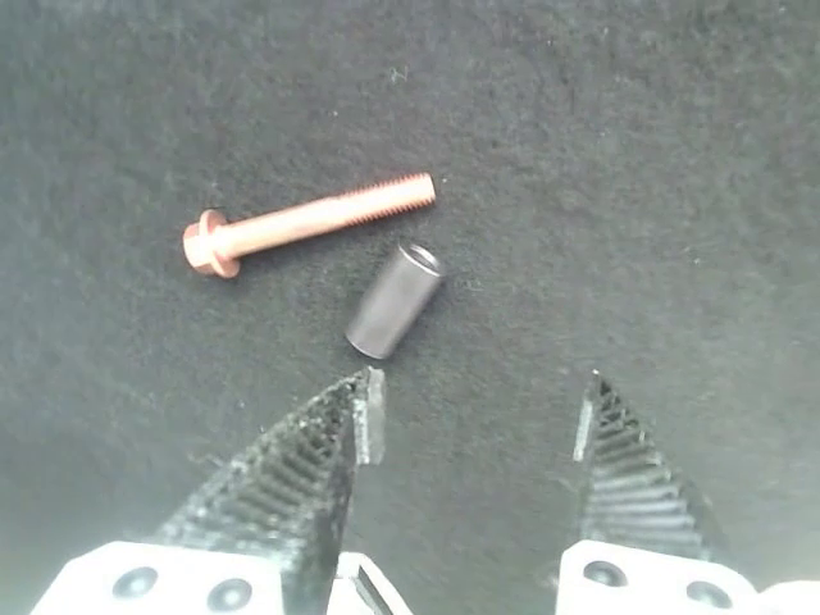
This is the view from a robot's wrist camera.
The direct distance between the dark sleeve at [395, 301] and the copper bolt at [309, 222] works out to 3.4cm.
To fit around the dark sleeve, the fingers should spread 1.6cm.
The true length of the dark sleeve, not its pixel size, is 3.7cm.
In this image, the depth of the copper bolt is roughly 16.7cm.
In camera coordinates, the dark sleeve has a depth of 16.9cm.
